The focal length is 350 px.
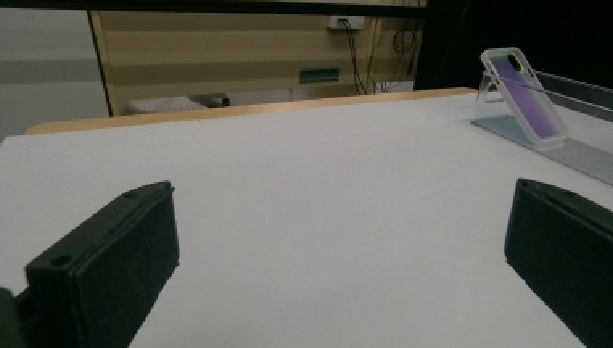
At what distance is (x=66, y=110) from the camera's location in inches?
49.42

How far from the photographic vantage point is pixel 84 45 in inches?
46.92

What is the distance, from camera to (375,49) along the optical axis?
67.65 inches

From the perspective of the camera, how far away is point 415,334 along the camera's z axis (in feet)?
0.63

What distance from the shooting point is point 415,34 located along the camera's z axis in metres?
1.76

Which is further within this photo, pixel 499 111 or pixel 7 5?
pixel 7 5

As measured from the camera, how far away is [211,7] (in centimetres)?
104.4

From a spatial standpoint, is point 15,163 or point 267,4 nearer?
point 15,163

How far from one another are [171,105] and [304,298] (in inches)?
54.80

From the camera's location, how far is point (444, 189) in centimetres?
33.5

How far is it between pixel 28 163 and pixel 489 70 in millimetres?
543

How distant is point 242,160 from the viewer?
35.9cm

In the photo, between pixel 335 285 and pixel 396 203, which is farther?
pixel 396 203

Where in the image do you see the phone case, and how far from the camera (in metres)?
[523, 95], 0.434 metres

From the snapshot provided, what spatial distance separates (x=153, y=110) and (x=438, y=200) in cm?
135.5

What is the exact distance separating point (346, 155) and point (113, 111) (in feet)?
4.14

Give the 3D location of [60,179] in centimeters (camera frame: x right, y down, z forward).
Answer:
(-21.7, 0.5, 30.5)

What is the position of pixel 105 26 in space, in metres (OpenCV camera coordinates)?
(-0.702, -0.514, 1.204)
